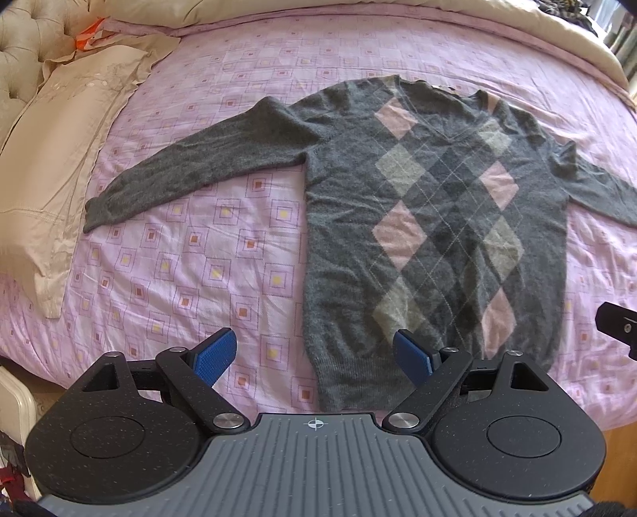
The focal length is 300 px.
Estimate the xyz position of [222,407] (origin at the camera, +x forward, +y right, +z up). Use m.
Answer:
(0.067, -0.023, -0.036)

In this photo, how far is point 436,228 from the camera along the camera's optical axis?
0.345 meters

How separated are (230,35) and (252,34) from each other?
6.1cm

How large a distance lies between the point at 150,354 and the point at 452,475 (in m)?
0.392

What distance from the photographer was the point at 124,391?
0.215ft

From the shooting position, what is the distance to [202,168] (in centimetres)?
39.7

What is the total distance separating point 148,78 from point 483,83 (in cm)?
73.5

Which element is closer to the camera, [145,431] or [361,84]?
[145,431]

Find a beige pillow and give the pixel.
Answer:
(52, 151)

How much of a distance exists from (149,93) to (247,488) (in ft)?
2.348

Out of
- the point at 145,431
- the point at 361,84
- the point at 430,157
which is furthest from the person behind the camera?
the point at 361,84

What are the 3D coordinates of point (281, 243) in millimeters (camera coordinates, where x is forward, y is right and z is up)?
(364, -41, 29)

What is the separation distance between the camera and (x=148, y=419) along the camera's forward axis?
5.7 cm

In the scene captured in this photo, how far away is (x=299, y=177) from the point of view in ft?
1.270

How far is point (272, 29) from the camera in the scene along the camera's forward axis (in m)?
0.526

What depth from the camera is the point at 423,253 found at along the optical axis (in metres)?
0.339

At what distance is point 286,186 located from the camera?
1.265 feet

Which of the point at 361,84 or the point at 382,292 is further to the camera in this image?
the point at 361,84
